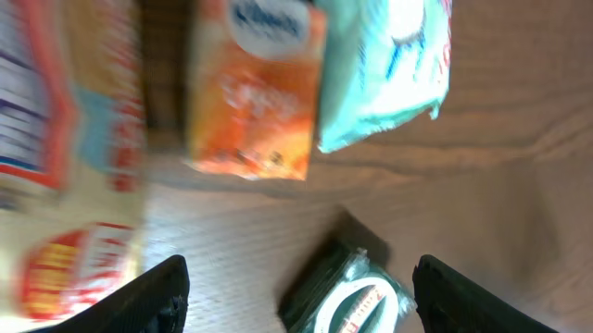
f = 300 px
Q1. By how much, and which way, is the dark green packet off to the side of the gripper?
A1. 2.7 cm to the right

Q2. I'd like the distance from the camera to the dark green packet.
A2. About 17.0 cm

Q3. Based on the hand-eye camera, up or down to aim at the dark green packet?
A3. Down

